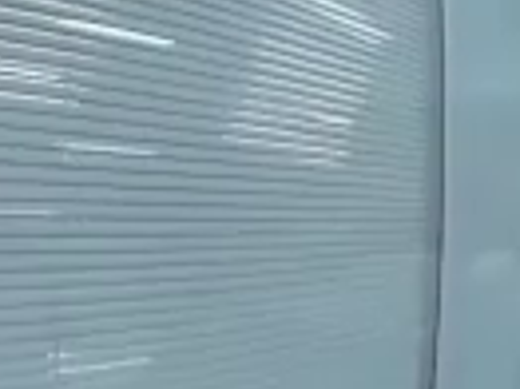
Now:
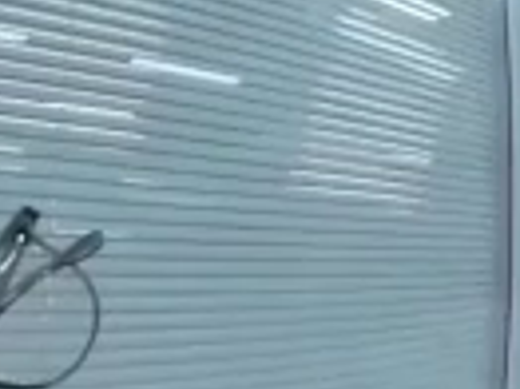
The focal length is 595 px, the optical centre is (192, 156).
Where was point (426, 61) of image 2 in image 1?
[359, 27]
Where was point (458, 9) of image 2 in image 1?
out of view
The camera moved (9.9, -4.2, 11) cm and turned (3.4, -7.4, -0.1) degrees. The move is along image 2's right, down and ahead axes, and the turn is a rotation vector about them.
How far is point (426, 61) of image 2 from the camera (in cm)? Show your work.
Same point in image 1: (359, 27)
Lens distortion: too large to triangulate
Depth by eye ~ 104.2 cm
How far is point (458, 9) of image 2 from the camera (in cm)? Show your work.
Same point in image 1: out of view, so can't triangulate
Depth by eye ~ 110.8 cm
